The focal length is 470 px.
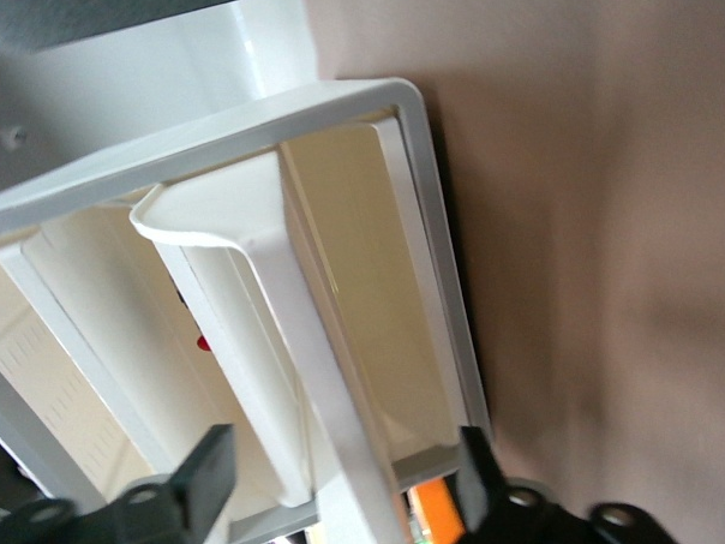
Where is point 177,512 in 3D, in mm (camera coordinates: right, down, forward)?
(-43, 55, 106)

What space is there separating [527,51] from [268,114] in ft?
0.514

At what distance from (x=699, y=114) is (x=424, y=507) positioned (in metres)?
0.469

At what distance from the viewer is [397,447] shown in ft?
1.240

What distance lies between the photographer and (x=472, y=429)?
5.83 inches

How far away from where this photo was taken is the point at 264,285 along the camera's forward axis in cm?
15.6

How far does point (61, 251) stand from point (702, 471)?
0.301 meters

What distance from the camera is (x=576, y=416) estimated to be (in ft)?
0.636

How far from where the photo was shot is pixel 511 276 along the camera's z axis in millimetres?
217

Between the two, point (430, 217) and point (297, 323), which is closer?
point (297, 323)

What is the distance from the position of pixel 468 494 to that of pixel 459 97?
16.7 centimetres

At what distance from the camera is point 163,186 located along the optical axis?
23.4cm

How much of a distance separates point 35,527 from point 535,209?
6.83 inches

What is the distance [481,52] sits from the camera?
179mm

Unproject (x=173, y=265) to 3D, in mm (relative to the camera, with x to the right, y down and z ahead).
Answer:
(-102, -3, 254)

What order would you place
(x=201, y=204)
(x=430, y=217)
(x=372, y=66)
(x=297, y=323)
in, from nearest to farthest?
(x=297, y=323) < (x=201, y=204) < (x=430, y=217) < (x=372, y=66)

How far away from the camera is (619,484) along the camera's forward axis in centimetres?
17.4

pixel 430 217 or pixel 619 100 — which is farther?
pixel 430 217

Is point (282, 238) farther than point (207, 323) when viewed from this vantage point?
No

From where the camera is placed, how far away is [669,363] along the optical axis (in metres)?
0.126

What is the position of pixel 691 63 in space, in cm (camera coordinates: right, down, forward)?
(6.7, -4.2, 9.2)

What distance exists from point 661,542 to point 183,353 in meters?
0.340

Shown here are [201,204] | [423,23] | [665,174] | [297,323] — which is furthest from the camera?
[423,23]
